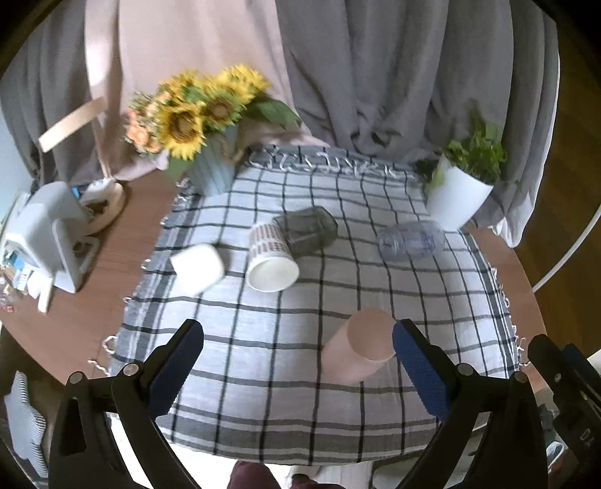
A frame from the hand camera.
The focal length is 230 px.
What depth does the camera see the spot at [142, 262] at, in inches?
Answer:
Around 14.1 in.
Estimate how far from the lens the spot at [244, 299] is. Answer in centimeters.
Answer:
Around 32.9 cm.
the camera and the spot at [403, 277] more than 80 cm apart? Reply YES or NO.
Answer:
NO.
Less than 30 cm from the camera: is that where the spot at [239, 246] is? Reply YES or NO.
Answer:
NO.
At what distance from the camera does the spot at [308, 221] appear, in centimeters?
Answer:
Around 36.4 cm.
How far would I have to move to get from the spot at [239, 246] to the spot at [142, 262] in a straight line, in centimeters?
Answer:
Around 19.2 cm.
